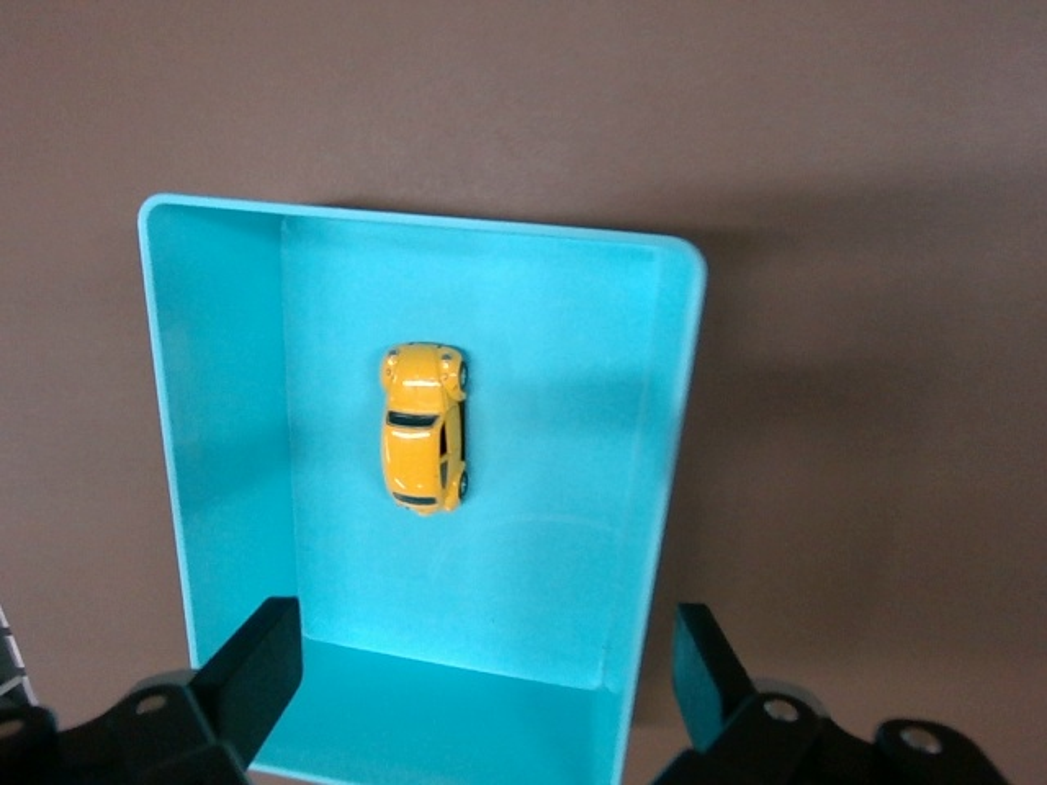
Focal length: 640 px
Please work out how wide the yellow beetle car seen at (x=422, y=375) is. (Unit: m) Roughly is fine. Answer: 0.05 m
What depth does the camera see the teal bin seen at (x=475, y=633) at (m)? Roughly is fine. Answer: 0.44 m
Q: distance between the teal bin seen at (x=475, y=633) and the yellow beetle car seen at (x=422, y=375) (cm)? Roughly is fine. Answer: 19 cm
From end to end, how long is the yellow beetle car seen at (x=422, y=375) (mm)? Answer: 103 mm
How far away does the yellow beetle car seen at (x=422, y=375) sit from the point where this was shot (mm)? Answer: 366 mm
